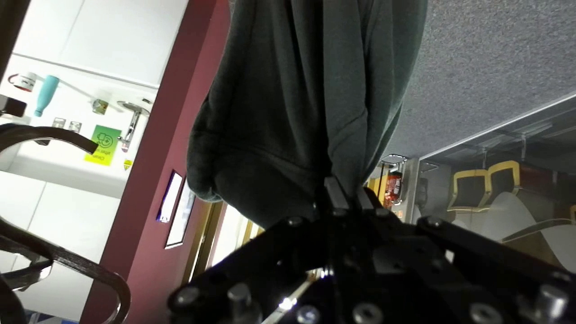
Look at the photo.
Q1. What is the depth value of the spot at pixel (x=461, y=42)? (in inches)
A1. Approx. 84.6 in.

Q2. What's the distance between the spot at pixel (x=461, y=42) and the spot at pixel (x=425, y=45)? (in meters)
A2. Approx. 0.226 m.

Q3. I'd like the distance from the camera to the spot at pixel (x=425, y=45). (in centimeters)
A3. Approx. 224.7 cm.

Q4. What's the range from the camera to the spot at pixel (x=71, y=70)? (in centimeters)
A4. Approx. 181.4 cm.

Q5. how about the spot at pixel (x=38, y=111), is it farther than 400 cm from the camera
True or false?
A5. False.

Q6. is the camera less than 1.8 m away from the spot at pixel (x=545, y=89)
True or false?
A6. False.

